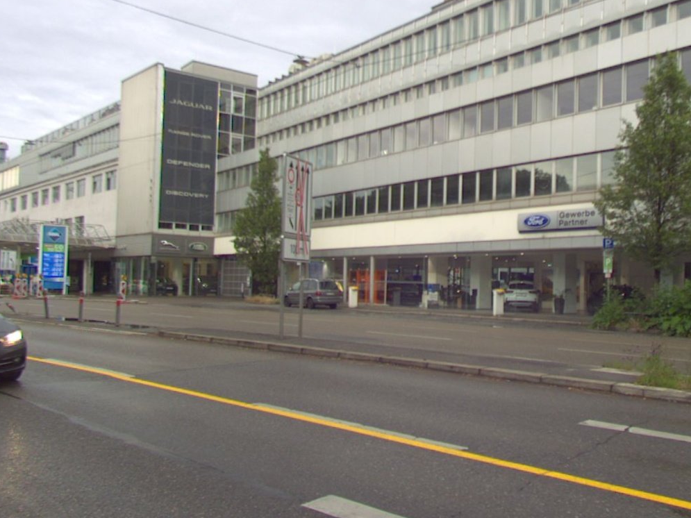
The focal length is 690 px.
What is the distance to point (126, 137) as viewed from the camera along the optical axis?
6447cm

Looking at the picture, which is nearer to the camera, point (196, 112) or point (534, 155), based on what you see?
point (534, 155)

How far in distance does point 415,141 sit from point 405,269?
18.1m

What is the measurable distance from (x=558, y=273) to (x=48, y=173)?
218ft

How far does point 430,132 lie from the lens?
38.8m

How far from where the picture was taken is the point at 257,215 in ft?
156

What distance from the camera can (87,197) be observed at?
73.1 metres

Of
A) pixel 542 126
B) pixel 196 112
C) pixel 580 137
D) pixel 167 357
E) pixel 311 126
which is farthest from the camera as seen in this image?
pixel 196 112

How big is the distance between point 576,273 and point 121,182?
145 feet

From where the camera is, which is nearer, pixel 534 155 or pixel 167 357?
pixel 167 357

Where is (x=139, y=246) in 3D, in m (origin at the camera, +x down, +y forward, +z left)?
(-1.00, 60.85, 17.24)

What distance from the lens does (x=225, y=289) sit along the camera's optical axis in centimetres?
6170

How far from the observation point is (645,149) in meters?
23.2

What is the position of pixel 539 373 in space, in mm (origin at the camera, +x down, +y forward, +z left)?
(1512, 9184, -2644)

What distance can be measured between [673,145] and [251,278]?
131ft

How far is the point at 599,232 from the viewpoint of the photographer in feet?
94.5

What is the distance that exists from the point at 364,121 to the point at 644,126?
75.1 feet

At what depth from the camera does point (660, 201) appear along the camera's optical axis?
22964 millimetres

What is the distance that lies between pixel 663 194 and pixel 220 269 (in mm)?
45368

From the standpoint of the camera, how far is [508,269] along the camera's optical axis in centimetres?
5601

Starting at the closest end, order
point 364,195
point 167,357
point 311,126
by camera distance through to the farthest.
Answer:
point 167,357 < point 364,195 < point 311,126

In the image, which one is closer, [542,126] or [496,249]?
[542,126]

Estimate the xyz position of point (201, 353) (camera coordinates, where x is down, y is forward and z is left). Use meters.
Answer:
(1.71, 13.39, 2.69)
